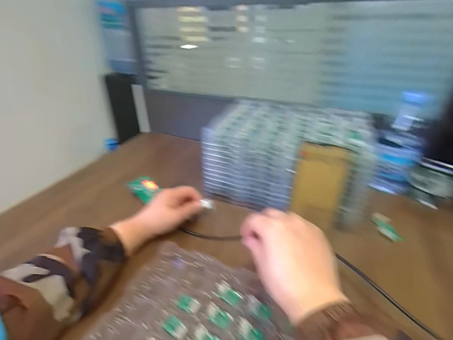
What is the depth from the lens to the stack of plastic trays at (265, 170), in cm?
49.0
